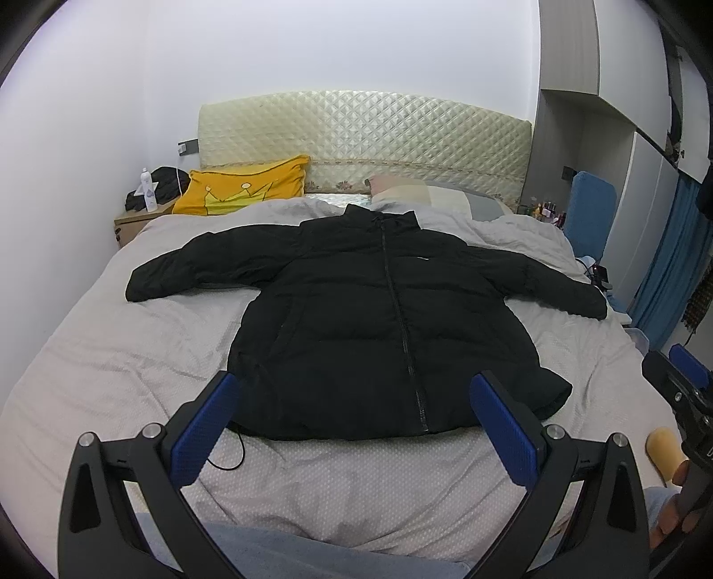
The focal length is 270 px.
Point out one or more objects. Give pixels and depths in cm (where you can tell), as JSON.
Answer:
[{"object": "blue chair", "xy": [591, 214]}, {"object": "yellow crown pillow", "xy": [243, 192], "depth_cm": 102.6}, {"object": "grey bed", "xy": [112, 356]}, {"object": "quilted headboard", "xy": [366, 129], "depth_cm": 109.6}, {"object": "black cord", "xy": [232, 450]}, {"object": "black puffer jacket", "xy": [379, 321], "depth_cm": 45.7}]

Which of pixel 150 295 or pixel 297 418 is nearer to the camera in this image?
pixel 297 418

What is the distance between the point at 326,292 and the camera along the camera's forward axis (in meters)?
0.515

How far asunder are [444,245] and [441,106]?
80.4cm

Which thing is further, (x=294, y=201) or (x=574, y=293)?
(x=294, y=201)

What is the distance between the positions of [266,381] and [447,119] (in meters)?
1.284

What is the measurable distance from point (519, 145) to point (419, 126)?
1.792ft

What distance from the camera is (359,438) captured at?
294 millimetres

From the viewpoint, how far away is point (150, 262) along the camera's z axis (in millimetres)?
583

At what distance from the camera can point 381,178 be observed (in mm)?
1128

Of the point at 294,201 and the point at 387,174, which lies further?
the point at 387,174

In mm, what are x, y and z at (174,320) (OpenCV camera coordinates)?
(-385, 56, 496)

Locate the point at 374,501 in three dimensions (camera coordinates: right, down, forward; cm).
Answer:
(2.6, 25.4, 26.4)

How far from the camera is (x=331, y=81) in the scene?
100.4cm

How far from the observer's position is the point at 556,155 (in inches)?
42.46

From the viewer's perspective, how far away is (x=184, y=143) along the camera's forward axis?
115.3cm

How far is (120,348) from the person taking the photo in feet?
1.334

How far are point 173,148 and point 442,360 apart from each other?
5.547 ft
